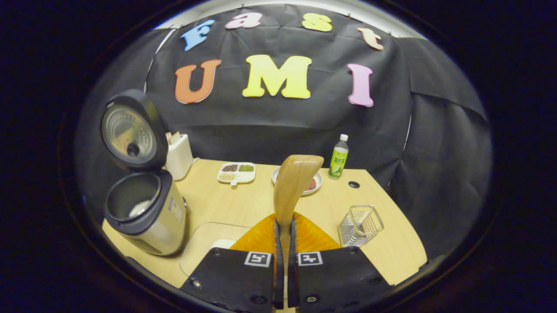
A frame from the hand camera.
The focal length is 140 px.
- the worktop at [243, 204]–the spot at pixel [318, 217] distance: 9.6 inches
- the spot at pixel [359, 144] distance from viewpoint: 30.1 inches
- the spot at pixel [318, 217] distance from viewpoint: 15.0 inches
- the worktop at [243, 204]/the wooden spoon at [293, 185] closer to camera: the wooden spoon
